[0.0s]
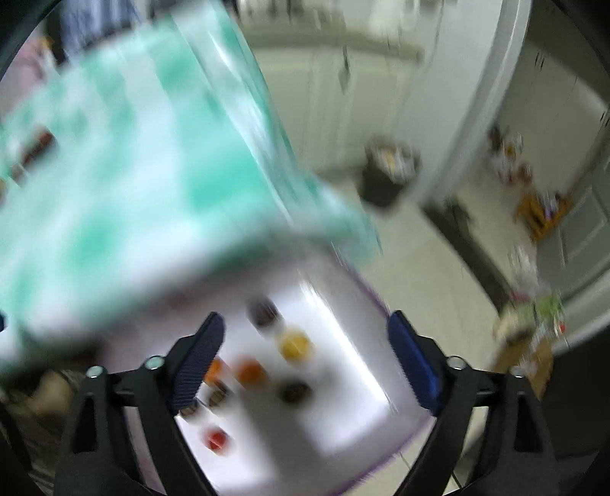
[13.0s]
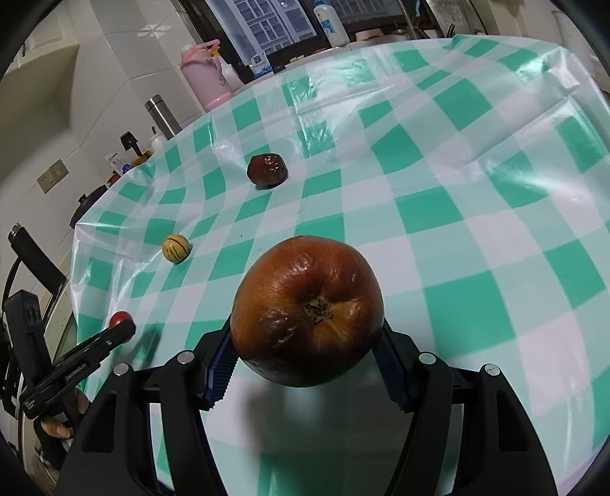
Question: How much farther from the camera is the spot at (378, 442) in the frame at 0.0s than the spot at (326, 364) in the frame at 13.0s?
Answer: 0.139 m.

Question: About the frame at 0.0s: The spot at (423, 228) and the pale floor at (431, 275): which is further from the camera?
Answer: The spot at (423, 228).

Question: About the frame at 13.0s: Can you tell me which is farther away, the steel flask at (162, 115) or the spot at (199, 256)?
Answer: The steel flask at (162, 115).

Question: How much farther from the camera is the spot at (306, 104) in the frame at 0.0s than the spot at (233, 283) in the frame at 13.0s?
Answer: 0.462 m.

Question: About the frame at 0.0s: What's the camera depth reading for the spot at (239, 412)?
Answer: 0.247 m.

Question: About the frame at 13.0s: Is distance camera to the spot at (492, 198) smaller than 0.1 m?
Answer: Nope.

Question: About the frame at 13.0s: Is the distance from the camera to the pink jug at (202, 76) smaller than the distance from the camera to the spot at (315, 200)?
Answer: Nope.

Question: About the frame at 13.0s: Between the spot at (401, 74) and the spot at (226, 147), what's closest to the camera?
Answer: The spot at (401, 74).

